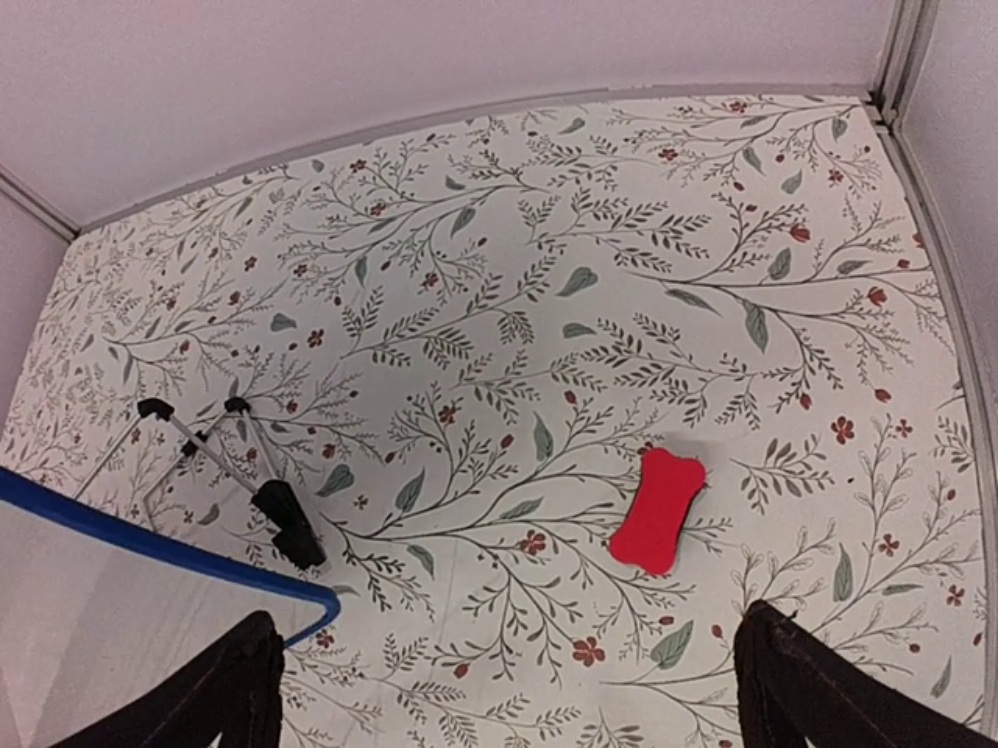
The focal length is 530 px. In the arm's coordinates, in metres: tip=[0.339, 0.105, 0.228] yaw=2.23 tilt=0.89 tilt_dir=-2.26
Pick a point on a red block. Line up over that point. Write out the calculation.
Red block: at (657, 508)
Going straight down, the gripper lands at: (608, 606)
Error right in the picture ~ 0.032 m
Error up in the picture ~ 0.054 m
Picture right, in the arm's axes = (cos(yaw), sin(yaw)) = (cos(2.23), sin(2.23)) = (-0.612, 0.790)
Picture up, in the arm's axes = (-sin(yaw), cos(yaw)) = (-0.790, -0.612)
Move = error right * picture right + error up * picture up = 0.032 * (-0.612, 0.790) + 0.054 * (-0.790, -0.612) = (-0.062, -0.008) m
Goal = tip + move = (0.339, 0.105) + (-0.062, -0.008) = (0.277, 0.097) m
Length of the move = sqrt((-0.062)**2 + (-0.008)**2) = 0.063 m
Lined up before moving (within 0.02 m)? 0.063 >= 0.02, so no
